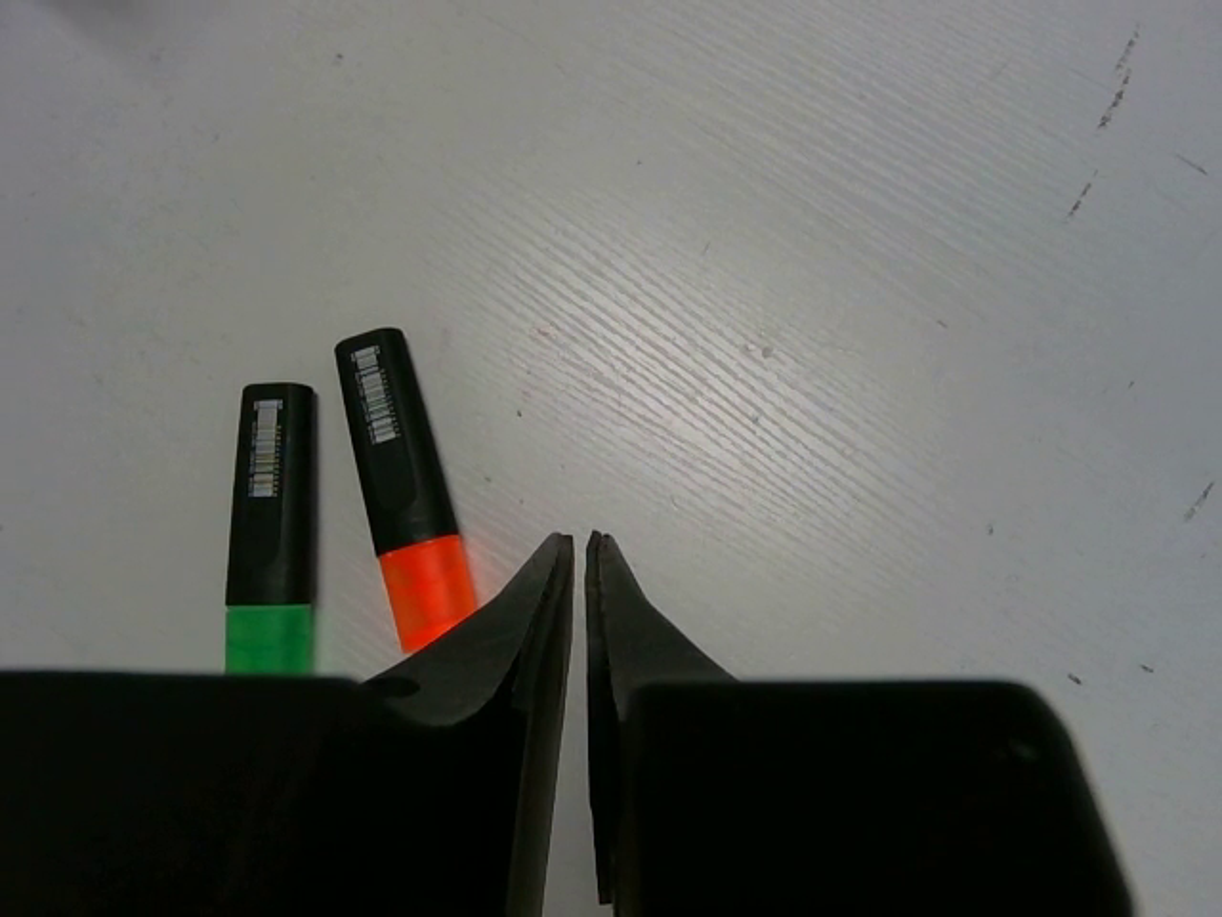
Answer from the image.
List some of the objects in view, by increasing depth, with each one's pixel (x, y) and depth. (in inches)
1. orange black highlighter: [419, 547]; 9.2 in
2. green black highlighter: [270, 591]; 9.2 in

